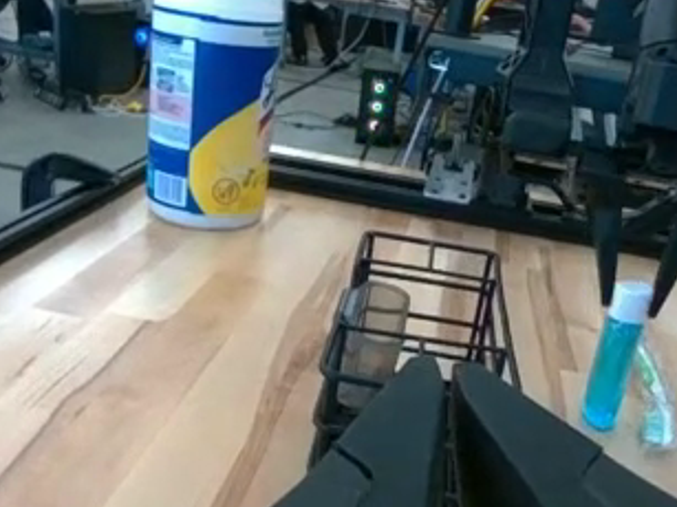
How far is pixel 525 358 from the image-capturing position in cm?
50.4

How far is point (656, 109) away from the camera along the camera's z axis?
14.38 inches

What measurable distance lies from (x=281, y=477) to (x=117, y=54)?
150.43 inches

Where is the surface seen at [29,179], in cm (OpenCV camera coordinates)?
(-28.0, -6.7, 66.7)

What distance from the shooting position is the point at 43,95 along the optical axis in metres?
4.079

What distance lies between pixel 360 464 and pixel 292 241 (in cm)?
57.6

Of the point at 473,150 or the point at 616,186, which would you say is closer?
the point at 616,186

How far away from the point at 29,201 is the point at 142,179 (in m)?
0.105

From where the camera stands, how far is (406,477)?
69 millimetres

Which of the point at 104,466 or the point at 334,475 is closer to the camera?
the point at 334,475

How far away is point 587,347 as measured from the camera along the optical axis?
530mm

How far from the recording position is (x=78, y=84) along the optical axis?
3.730 metres

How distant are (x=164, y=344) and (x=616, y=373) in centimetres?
28.0

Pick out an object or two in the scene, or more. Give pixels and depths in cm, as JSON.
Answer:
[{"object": "white cap", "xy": [631, 300], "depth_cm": 40.2}]

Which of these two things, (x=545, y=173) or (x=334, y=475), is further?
(x=545, y=173)

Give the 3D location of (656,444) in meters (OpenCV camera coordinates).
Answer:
(0.194, 0.116, 0.422)

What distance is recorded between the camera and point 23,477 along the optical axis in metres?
0.340

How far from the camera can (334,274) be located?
592mm
